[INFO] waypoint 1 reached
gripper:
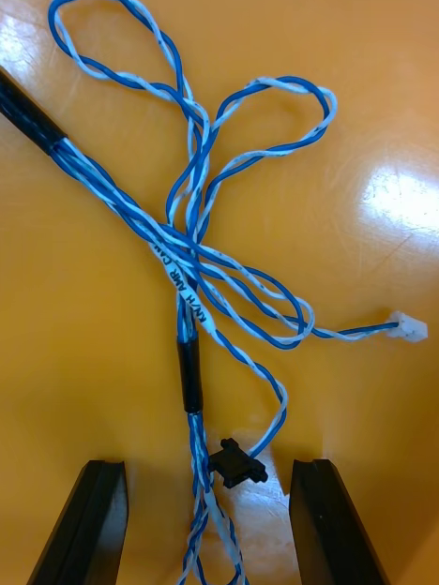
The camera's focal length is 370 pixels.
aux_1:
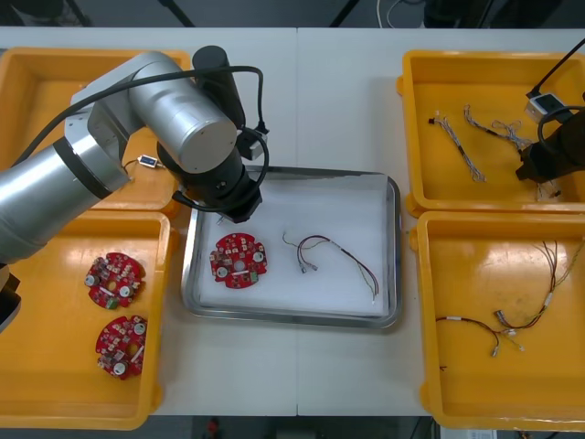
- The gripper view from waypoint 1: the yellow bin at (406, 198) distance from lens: 0.09 m.
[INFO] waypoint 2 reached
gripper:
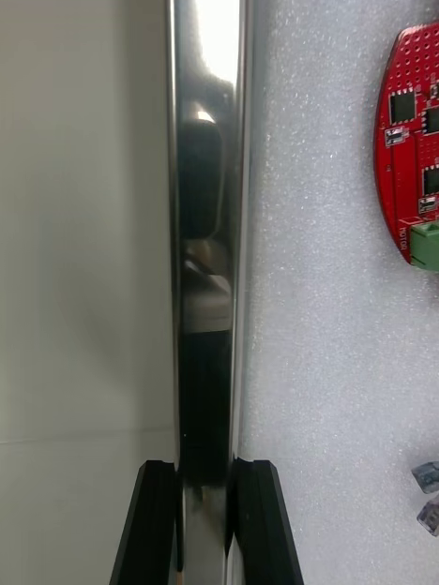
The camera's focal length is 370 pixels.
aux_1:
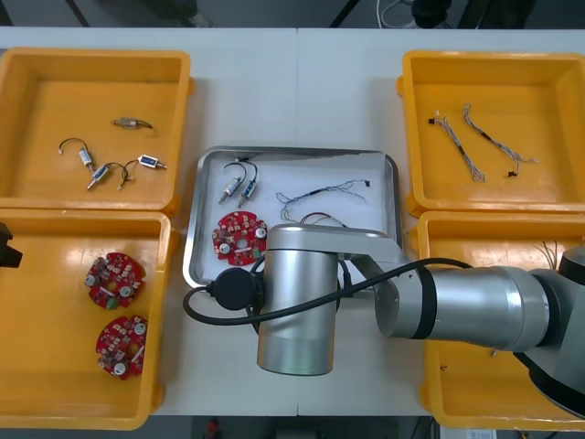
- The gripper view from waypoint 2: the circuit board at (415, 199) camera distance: 0.10 m.
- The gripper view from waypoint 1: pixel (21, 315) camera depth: 0.09 m.
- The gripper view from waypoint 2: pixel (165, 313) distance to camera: 0.11 m.
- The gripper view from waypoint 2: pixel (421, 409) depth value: 0.13 m.
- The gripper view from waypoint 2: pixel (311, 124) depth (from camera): 0.09 m.
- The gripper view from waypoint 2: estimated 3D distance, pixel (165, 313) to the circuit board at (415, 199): 0.08 m.
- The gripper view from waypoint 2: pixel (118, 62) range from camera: 0.09 m.
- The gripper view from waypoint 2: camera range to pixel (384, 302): 0.12 m.
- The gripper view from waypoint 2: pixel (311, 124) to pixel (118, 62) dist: 0.05 m.
